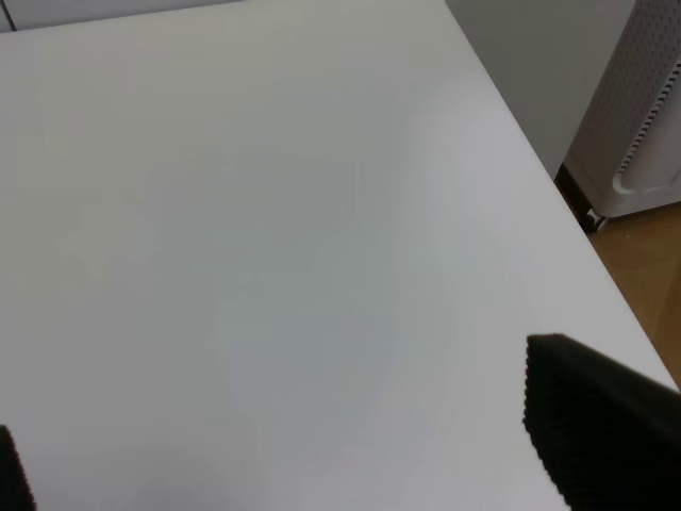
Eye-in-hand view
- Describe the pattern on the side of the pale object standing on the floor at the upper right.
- Rows of small dark holes
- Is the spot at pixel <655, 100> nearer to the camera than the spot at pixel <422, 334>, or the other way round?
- the spot at pixel <422, 334>
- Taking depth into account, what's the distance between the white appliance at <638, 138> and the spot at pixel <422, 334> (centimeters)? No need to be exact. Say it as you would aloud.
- ninety-four centimetres
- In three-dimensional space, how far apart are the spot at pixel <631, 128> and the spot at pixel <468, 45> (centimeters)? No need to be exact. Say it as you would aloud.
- seventy-two centimetres
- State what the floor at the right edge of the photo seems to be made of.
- The floor seems to be made of wood or a wood-look material.
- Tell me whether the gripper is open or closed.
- The gripper is open, with its two dark fingers far apart.
